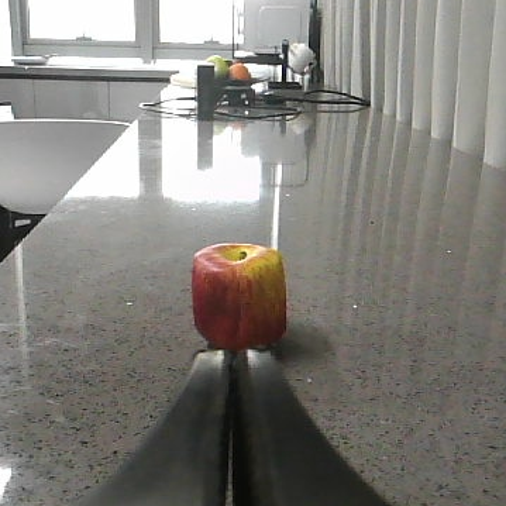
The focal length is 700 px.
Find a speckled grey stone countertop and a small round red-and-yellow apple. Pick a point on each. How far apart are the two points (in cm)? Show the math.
Speckled grey stone countertop: pixel (463, 377), depth ≈ 44.9 cm
Small round red-and-yellow apple: pixel (240, 295), depth ≈ 44.7 cm
Gap in the image plane ≈ 15.2 cm
Depth gap = 44.9 - 44.7 = 0.2 cm
Total distance = √(gap in the image plane² + depth gap²) = √(15.2² + 0.2²) = 15.2 cm
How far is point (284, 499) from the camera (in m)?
0.077
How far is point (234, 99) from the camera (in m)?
2.053
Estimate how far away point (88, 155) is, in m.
2.482
